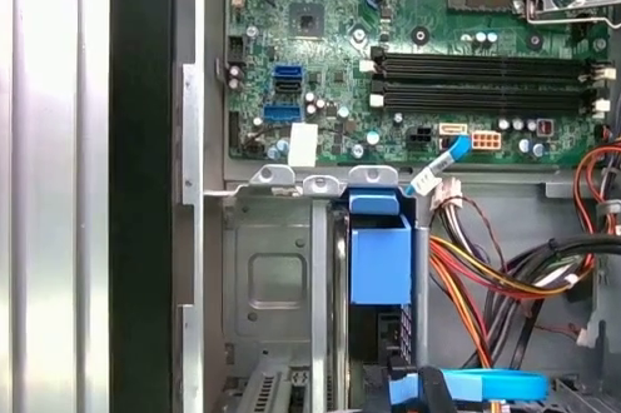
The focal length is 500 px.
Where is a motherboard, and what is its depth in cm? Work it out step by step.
Pixel: (381, 30)
Endpoints: (226, 27), (609, 29)
Span in pixels = √((609 − 226)² + (29 − 27)²) = 383 px
Real span ≈ 24.9 cm
Depth = focal length × real span ÷ span in pixels = 500 × 24.9 ÷ 383 = 32.5 cm
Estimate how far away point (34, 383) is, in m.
0.322
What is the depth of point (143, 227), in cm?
15.3
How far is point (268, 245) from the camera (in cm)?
32.7
